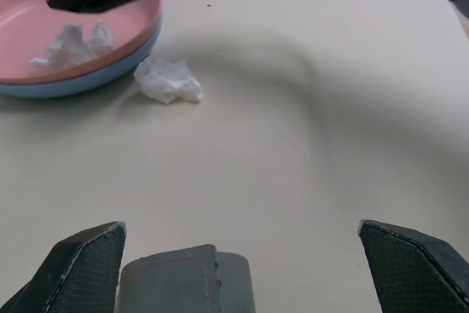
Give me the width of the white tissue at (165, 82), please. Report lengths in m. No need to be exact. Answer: Just about 0.05 m.
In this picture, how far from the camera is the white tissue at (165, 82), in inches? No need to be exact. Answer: Depth: 11 in.
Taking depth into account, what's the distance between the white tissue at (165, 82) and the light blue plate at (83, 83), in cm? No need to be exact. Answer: roughly 7 cm
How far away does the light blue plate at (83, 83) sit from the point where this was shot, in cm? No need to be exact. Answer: It's roughly 28 cm from the lens.
